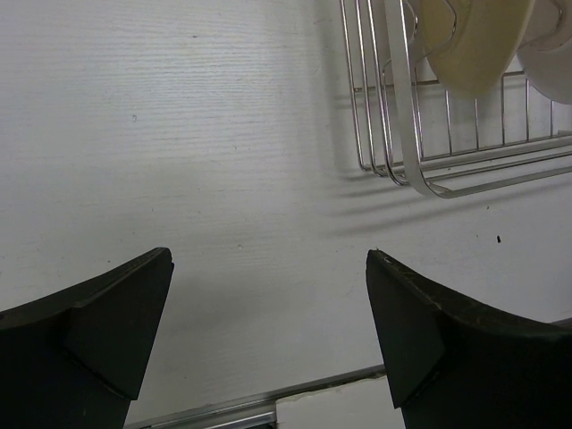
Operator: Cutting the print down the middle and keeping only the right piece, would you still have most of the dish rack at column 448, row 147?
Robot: Yes
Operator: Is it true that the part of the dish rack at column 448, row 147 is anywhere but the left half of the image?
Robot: Yes
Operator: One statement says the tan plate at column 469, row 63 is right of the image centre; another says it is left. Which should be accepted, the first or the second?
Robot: The first
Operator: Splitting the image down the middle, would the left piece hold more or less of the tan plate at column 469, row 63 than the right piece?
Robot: Less
